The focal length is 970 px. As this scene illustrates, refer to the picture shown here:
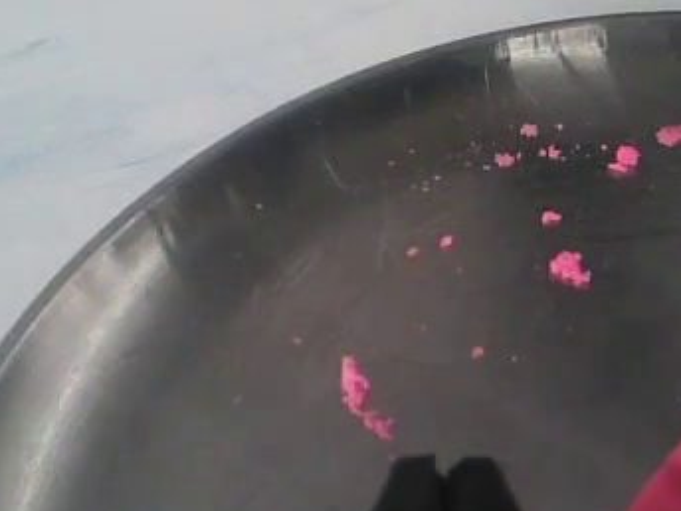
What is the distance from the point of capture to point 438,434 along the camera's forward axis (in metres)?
0.169

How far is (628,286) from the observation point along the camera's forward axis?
0.189 meters

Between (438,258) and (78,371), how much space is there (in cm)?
7.2

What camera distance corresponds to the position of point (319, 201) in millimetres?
207

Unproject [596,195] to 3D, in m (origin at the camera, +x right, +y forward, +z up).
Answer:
(0.055, 0.205, 0.013)

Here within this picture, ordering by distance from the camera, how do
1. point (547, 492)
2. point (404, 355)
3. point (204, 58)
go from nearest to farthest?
point (547, 492) → point (404, 355) → point (204, 58)

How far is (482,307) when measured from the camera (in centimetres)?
18.8

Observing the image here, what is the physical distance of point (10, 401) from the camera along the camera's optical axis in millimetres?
165

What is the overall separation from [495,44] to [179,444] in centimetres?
11.7

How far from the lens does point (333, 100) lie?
216mm

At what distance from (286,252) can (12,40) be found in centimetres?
12.0

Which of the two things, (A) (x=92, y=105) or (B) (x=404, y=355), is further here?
(A) (x=92, y=105)

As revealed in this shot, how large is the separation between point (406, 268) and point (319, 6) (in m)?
0.109

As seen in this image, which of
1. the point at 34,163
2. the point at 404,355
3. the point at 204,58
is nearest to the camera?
the point at 404,355

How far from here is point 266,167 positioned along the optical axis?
207mm

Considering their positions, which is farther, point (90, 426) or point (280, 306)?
point (280, 306)

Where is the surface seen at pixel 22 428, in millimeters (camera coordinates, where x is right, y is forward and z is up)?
(-51, 164, -28)

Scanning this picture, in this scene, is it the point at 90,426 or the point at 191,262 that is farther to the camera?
the point at 191,262

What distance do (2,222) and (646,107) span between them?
5.73 inches

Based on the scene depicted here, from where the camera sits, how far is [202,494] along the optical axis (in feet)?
0.540

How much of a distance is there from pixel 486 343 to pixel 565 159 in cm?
5.4

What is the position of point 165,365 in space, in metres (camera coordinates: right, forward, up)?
(-0.031, 0.180, -0.020)

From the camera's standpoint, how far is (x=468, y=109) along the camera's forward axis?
0.723 ft
